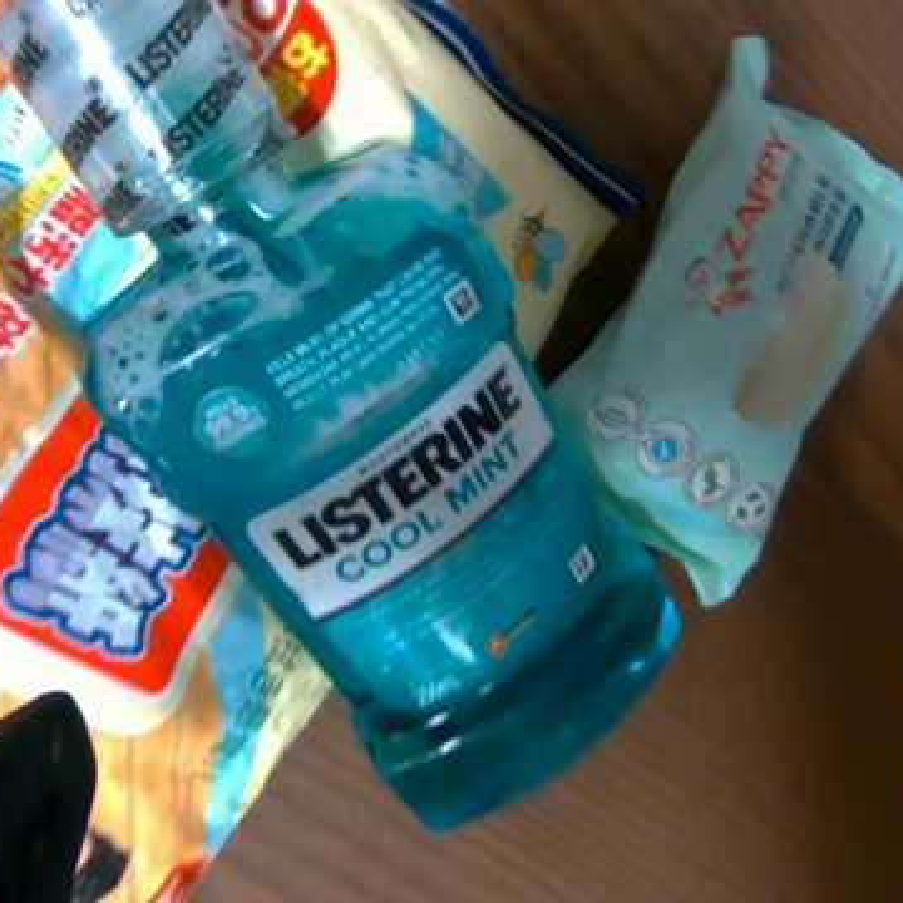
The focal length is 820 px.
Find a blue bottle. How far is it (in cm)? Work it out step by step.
Location: (309, 377)
Edge pixels: (163, 483), (482, 235)
Span in pixels = √((482 − 163)² + (483 − 235)²) = 404 px
True span ≈ 6.3 cm
Distance from the camera = focal length × true span ÷ span in pixels = 820 × 6.3 ÷ 404 = 12.8 cm
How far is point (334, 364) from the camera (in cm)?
12.0
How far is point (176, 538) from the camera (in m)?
0.145
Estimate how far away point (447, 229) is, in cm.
12.8
